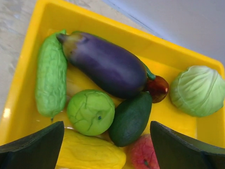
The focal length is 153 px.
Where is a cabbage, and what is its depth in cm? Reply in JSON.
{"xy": [198, 90], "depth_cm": 25.8}
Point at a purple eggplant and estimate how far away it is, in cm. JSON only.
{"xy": [108, 68], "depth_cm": 21.1}
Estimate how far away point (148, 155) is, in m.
0.222
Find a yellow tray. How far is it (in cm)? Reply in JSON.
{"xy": [45, 21], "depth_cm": 21.4}
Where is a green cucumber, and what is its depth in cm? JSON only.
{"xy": [50, 84], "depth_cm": 20.2}
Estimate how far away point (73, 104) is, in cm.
20.6
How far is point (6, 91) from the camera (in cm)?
21.9
